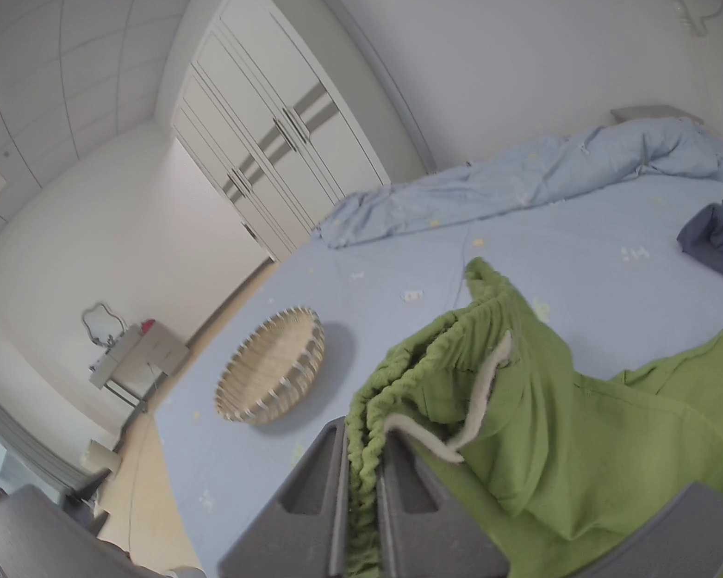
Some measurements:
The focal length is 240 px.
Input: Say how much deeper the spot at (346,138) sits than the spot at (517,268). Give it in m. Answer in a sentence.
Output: The spot at (346,138) sits 0.748 m further back.
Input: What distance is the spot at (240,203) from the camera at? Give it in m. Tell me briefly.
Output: About 1.927 m.
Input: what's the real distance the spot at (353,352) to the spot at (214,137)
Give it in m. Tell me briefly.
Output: Straight line: 1.976 m.
